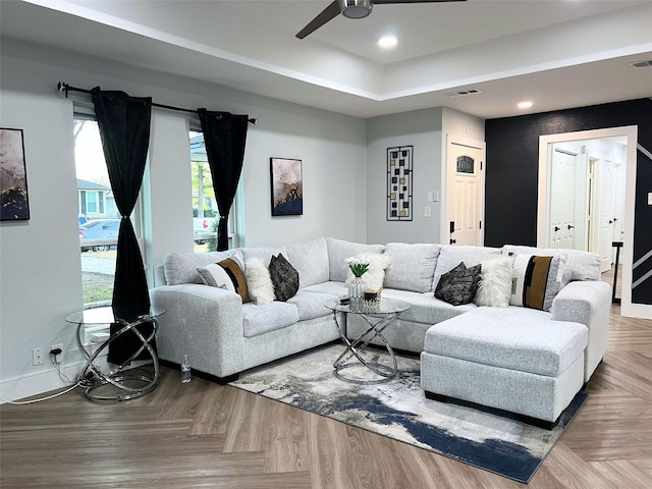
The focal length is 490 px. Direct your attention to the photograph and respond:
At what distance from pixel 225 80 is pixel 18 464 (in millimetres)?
3332

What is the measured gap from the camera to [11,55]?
10.8ft

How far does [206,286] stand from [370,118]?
3565mm

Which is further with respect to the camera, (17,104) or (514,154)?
(514,154)

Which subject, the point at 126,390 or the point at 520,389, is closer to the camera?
the point at 520,389

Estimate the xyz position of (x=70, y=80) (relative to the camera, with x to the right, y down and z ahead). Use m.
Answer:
(-1.86, -1.19, 3.58)

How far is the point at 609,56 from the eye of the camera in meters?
3.90

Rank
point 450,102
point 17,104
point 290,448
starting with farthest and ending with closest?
point 450,102 > point 17,104 > point 290,448

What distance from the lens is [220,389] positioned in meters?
3.46

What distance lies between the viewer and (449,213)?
19.5 feet

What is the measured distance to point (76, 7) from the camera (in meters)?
2.94

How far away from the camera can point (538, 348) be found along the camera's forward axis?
2.77 m

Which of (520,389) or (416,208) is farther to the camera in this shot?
(416,208)

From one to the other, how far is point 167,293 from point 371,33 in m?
2.75

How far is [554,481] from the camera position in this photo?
228 cm

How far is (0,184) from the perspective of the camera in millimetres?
3238

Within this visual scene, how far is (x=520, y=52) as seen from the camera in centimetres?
429

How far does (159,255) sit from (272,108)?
6.60 ft

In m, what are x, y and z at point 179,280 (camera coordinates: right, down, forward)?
(-1.18, 0.29, 3.96)

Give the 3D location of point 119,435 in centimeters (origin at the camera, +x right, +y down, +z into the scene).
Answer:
(-118, 109, 280)

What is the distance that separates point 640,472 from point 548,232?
14.5 feet

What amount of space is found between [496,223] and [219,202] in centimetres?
391

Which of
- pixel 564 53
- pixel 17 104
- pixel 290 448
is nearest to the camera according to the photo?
pixel 290 448
